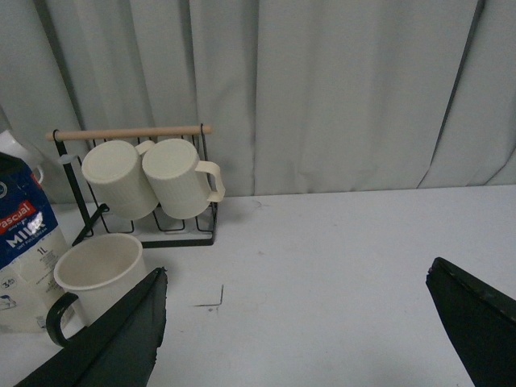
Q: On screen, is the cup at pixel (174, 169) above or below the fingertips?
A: above
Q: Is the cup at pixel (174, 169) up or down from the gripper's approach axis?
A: down
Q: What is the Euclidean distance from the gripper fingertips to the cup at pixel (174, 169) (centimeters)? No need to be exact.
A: 35
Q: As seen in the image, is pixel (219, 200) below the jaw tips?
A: no
